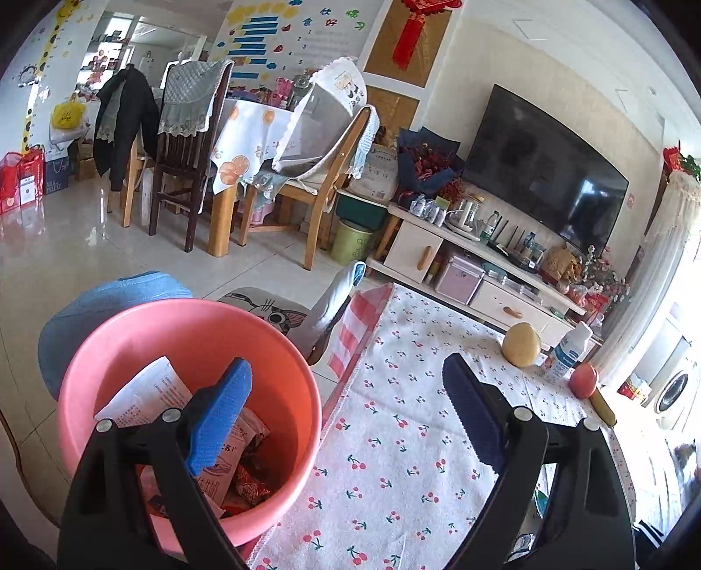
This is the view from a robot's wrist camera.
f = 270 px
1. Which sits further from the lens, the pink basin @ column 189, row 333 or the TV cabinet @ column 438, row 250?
The TV cabinet
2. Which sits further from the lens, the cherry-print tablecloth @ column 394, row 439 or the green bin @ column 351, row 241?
The green bin
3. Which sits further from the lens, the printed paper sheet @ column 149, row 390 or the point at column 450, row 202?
The point at column 450, row 202
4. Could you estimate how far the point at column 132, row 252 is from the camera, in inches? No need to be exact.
41 inches
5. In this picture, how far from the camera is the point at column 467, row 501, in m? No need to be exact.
0.18 meters
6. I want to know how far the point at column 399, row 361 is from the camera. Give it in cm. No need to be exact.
34 centimeters
